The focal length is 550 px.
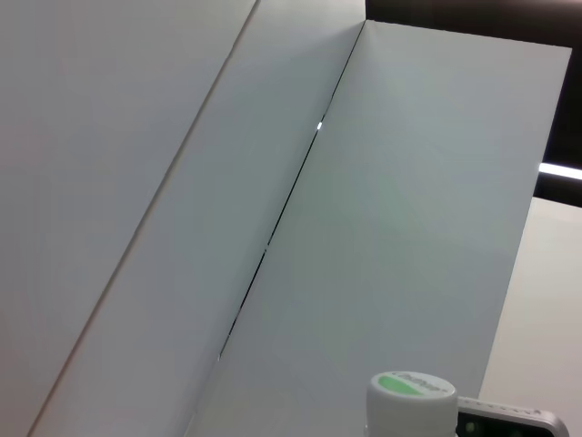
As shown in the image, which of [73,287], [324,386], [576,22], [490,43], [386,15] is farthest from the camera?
[386,15]

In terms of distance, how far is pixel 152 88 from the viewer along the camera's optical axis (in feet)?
1.764

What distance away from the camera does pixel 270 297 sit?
94.4cm

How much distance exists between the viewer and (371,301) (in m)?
0.904

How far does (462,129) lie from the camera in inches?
39.41

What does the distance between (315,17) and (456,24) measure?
8.267ft

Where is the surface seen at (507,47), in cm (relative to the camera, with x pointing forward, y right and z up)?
(105.2, 41.9, 32.5)

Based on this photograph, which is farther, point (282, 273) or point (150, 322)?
point (282, 273)

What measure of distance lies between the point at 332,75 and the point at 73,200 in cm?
68.1

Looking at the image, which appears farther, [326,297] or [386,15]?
[386,15]

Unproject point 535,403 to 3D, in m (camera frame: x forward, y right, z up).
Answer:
(2.398, 1.072, -0.786)

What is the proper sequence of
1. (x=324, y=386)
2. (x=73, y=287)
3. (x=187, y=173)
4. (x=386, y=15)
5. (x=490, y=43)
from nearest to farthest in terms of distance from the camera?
1. (x=73, y=287)
2. (x=187, y=173)
3. (x=324, y=386)
4. (x=490, y=43)
5. (x=386, y=15)

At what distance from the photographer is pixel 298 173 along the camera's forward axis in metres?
1.032

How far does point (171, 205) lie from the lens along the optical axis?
0.627m

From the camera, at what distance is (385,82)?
107.9 centimetres

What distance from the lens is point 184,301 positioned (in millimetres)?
725

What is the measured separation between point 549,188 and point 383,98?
3164 mm

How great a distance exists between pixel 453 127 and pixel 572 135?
9.500ft

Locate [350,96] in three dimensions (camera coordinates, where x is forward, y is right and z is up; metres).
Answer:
(1.084, 0.128, 0.243)

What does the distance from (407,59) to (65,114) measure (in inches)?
31.49

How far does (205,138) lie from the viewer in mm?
658

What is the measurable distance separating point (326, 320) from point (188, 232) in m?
0.326

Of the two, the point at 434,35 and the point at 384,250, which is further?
the point at 434,35
